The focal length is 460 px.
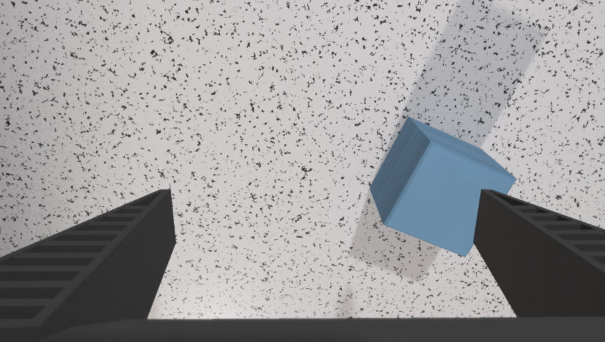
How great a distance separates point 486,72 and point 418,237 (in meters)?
0.091

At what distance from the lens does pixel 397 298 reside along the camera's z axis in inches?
11.03

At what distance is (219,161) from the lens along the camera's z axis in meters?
0.246

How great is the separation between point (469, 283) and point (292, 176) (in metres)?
0.127

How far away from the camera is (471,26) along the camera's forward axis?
0.731 feet

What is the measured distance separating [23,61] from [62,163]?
54mm

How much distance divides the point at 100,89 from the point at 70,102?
0.69 inches

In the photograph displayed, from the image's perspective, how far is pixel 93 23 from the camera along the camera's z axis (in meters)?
0.219

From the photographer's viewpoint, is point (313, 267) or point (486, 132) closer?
point (486, 132)

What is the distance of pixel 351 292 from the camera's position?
0.278 m

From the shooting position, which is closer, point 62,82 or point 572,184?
point 62,82

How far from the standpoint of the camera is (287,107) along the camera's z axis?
236 millimetres

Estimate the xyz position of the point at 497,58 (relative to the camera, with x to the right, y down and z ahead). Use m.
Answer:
(0.097, -0.056, 0.229)

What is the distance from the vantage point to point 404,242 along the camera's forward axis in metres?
0.266

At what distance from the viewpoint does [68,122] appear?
23.7 cm

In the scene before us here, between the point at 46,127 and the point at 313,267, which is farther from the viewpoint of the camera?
the point at 313,267

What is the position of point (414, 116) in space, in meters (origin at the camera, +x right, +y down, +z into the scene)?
(0.058, -0.028, 0.239)
